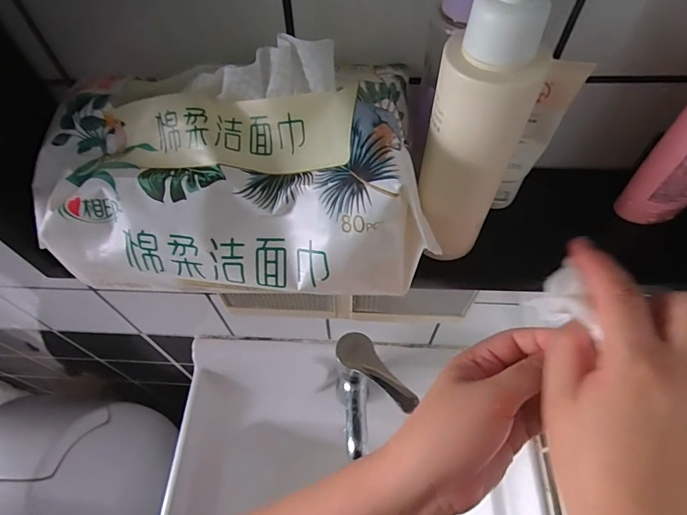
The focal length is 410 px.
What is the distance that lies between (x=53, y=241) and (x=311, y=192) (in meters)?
0.150

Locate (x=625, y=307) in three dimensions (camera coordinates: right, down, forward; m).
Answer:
(0.150, 0.027, 0.228)

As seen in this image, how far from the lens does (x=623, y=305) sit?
22.9 centimetres

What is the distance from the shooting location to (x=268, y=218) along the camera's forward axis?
8.25 inches

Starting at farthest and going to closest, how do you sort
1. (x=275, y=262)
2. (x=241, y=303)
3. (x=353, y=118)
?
(x=241, y=303)
(x=275, y=262)
(x=353, y=118)

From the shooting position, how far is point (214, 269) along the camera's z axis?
21.6 cm

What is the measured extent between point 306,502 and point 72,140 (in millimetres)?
263

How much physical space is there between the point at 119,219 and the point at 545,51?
0.210 meters

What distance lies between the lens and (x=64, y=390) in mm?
999

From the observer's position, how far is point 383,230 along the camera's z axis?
20.1cm

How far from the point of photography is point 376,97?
0.669 feet

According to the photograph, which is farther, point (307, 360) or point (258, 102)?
point (307, 360)

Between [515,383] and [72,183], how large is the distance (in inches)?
11.02

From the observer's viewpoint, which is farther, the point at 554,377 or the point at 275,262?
the point at 554,377

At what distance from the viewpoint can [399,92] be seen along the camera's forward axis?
8.60 inches

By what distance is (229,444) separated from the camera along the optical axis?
2.023 feet

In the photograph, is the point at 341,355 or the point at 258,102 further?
the point at 341,355

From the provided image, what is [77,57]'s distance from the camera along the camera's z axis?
10.83 inches

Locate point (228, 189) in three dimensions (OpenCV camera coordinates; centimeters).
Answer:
(-5.7, -3.4, 20.3)

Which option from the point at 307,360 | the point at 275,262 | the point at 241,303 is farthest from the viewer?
the point at 307,360

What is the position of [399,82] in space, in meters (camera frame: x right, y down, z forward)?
(0.030, -0.095, 0.225)

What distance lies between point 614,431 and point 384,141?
7.18 inches

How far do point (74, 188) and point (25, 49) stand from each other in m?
0.107
